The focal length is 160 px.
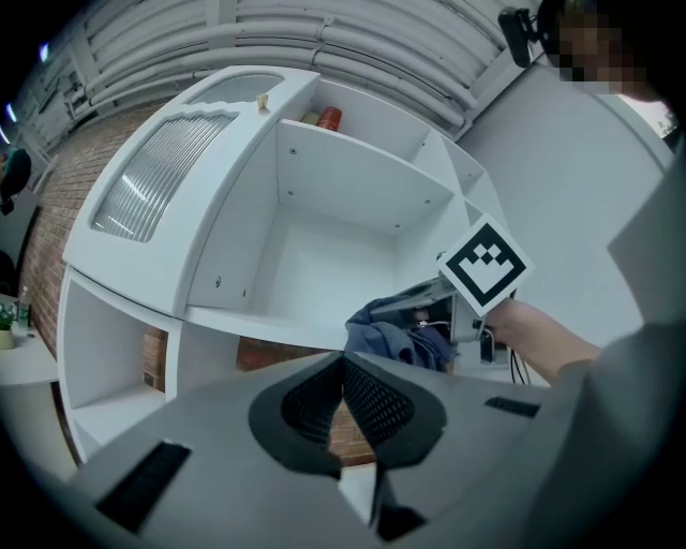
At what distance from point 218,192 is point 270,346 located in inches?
15.25

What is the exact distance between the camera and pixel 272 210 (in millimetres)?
383

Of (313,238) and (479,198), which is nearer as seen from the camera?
(313,238)

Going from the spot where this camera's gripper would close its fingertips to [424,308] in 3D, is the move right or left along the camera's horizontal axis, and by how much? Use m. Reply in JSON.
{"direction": "right", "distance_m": 0.082}

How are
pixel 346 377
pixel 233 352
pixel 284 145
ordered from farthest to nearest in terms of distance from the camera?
pixel 233 352 > pixel 284 145 > pixel 346 377

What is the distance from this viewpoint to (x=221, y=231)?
0.545 ft

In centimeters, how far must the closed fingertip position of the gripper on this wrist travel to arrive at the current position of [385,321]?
10.7

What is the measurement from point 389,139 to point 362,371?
2.164ft

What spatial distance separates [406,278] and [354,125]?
1.706ft

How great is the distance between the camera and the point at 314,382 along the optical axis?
0.073 metres

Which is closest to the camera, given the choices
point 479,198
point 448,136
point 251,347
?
point 251,347

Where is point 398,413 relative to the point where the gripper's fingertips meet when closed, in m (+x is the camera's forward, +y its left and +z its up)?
(-0.056, -0.016, -0.006)

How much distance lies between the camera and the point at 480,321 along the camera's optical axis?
11.5cm

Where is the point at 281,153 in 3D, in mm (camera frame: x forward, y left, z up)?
(270, 121, 239)

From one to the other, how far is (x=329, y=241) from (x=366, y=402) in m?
0.409

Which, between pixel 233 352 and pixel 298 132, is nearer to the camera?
pixel 298 132

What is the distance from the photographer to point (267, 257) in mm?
388

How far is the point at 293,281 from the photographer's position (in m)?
0.396

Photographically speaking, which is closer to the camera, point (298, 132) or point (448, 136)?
point (298, 132)

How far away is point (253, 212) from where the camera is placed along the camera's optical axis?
25.7 cm

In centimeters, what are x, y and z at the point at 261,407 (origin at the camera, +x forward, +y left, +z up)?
(4.4, 2.9, -4.7)

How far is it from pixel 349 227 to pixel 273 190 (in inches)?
9.29

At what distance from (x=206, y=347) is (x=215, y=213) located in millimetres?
170

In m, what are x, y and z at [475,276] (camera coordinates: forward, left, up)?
(0.115, -0.113, -0.002)

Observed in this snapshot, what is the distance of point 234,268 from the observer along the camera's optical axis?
231 millimetres

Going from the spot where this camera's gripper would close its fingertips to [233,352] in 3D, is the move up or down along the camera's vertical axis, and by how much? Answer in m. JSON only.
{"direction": "down", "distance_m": 0.107}

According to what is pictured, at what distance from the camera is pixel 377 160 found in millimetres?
268
